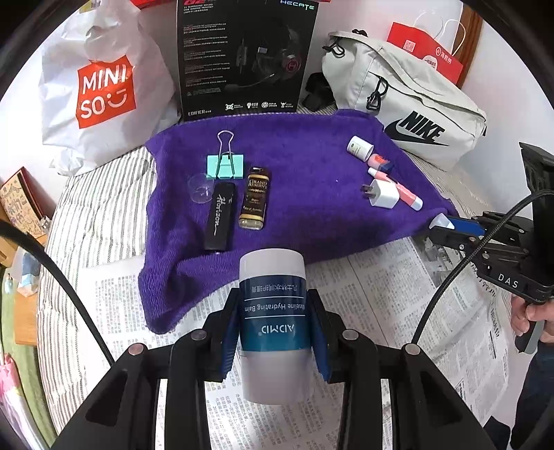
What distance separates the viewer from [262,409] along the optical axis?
0.121 m

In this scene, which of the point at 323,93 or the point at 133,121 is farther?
the point at 323,93

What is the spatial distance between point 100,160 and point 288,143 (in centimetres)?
28.9

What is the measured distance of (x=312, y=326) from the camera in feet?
0.304

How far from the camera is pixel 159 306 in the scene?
0.120 metres

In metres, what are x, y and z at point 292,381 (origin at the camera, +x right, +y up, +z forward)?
(0.008, -0.062, 0.078)

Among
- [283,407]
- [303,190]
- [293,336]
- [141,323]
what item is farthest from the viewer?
[303,190]

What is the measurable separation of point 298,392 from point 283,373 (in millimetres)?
14

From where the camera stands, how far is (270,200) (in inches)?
8.67

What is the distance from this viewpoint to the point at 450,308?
0.573 feet

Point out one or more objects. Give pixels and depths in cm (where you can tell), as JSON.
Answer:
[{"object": "white shopping bag", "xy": [100, 87]}, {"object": "headset box", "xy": [246, 55]}, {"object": "binder clip", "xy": [225, 166], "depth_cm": 22.5}, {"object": "purple towel", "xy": [305, 163], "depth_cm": 26.1}, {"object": "grey sling bag", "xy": [409, 104], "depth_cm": 25.5}, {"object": "balm jar", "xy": [274, 312], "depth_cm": 9.0}]

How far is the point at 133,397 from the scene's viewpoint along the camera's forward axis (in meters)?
0.042

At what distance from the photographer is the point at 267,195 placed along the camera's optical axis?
0.224 metres

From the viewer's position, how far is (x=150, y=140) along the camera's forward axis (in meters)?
0.222

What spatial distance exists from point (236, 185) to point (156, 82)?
0.199 metres

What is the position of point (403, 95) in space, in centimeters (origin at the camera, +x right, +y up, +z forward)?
(22.4, 25.2, 25.2)

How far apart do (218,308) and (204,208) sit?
10.1 centimetres

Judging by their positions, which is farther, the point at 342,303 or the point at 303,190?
the point at 303,190
